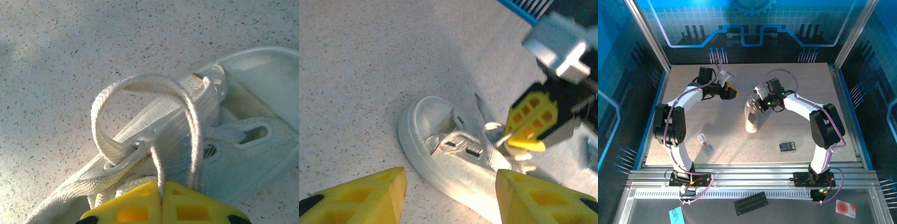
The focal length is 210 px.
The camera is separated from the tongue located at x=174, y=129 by 3.9in.
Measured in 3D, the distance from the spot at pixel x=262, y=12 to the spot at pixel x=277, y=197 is 6.3in.
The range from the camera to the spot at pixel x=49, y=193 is 8.2in.
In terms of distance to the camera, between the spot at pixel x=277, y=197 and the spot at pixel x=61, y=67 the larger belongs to the spot at pixel x=61, y=67.
